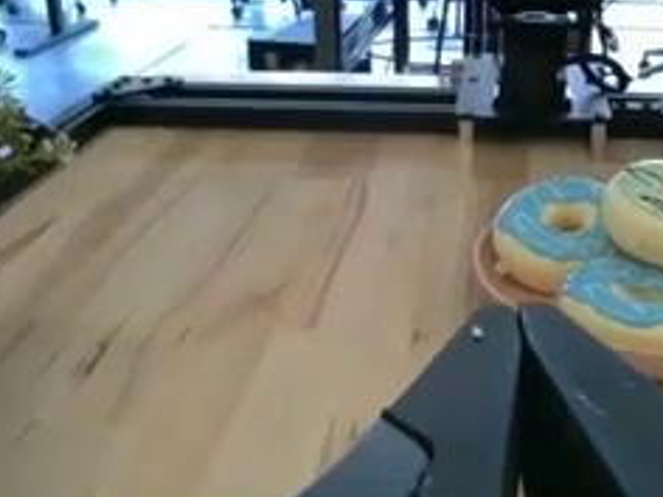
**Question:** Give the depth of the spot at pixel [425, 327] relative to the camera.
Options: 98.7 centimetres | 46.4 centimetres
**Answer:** 46.4 centimetres

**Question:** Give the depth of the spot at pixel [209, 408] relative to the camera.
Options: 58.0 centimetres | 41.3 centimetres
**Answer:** 41.3 centimetres

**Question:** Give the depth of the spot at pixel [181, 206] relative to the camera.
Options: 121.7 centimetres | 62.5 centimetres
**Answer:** 62.5 centimetres

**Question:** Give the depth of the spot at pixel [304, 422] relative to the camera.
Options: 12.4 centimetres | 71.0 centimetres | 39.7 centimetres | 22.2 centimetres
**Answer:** 39.7 centimetres

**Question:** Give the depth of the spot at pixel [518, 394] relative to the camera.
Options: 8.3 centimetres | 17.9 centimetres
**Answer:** 8.3 centimetres

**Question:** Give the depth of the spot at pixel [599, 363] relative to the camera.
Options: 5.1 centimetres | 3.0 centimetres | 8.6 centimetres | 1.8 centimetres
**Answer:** 8.6 centimetres

